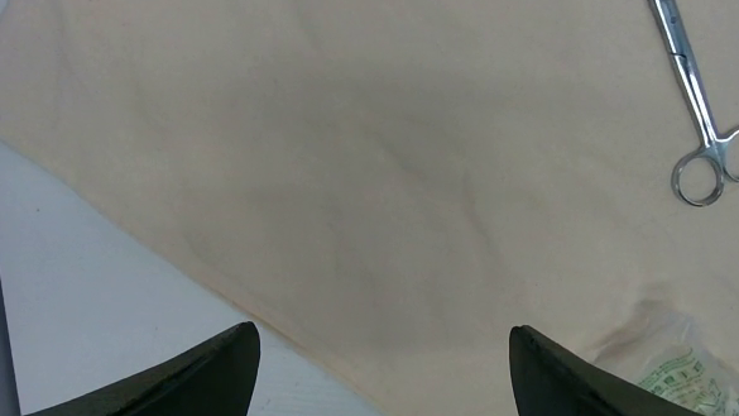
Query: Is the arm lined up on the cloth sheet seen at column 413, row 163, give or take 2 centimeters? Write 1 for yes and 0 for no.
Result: 0
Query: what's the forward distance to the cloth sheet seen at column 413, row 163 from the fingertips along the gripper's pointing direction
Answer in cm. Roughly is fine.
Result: ~13 centimeters.
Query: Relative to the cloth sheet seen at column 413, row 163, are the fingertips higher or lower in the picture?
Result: Lower.
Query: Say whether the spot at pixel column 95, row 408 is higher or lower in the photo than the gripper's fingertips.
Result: Lower.
